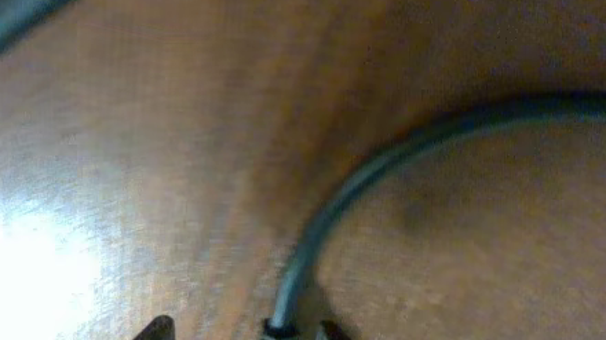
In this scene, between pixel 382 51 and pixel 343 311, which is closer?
pixel 382 51

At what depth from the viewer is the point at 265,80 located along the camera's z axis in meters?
0.09

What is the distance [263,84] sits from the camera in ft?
0.31

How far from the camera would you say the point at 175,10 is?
0.286 feet

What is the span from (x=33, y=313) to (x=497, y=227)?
5.11 inches

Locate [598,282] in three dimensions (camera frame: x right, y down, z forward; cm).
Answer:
(7.5, 2.9, 12.0)

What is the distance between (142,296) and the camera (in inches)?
4.75

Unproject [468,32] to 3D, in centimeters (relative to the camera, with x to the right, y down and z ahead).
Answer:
(3.2, -2.7, 9.1)

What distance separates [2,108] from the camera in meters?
0.10

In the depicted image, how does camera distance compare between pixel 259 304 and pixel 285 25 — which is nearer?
pixel 285 25

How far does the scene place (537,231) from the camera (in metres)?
0.11

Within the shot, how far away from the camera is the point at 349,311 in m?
0.12

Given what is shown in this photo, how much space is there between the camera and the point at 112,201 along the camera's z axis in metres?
0.11

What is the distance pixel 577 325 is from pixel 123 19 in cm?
13.7

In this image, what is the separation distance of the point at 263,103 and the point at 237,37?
0.048 ft

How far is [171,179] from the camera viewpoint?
0.10m

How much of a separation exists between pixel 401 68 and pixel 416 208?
0.03 m

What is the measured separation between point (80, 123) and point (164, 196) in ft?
0.08

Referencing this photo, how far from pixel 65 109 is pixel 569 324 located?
5.51 inches

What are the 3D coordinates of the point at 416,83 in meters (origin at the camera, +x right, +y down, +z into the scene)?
(0.023, -0.018, 0.095)

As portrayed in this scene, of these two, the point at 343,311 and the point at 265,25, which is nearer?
the point at 265,25
